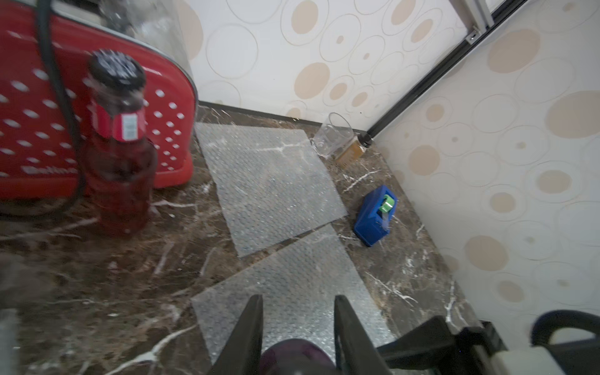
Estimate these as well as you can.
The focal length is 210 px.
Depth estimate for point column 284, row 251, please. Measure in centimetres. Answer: approx. 37.7 cm
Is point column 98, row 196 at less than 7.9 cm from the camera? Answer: no
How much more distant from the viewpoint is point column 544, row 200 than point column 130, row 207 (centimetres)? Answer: approx. 34.7 cm
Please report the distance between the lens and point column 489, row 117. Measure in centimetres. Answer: approx. 63.7 cm
